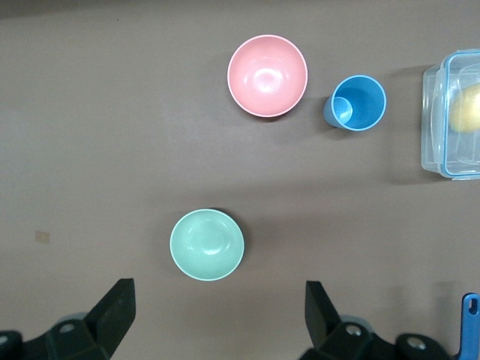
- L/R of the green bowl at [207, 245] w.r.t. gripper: Left.
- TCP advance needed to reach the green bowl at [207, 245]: 403mm.
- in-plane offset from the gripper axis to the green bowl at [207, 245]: 54mm left; 115mm down.
